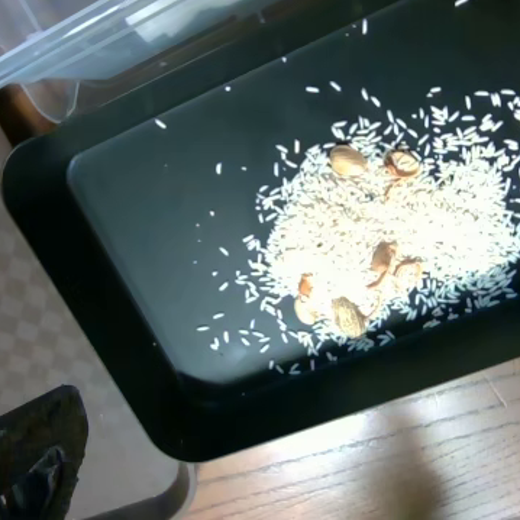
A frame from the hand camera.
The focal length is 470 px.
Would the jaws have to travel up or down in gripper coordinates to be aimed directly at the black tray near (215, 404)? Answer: down
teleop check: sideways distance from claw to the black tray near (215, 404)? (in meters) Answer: left 0.060
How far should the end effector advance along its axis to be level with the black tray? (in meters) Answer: 0.154
